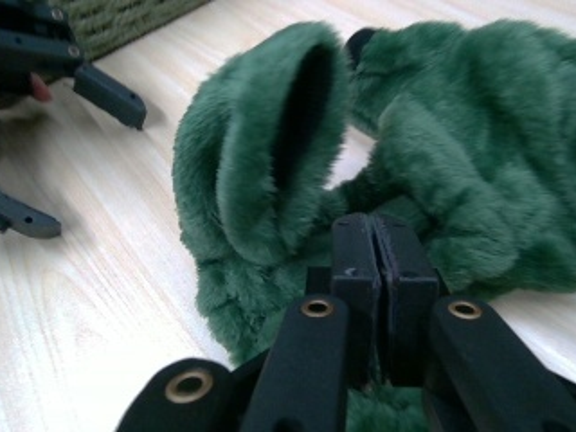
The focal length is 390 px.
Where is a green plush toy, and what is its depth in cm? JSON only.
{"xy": [540, 128], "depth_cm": 13.6}
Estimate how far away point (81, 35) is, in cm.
26.9
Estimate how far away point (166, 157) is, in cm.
22.3
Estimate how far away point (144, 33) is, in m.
0.296
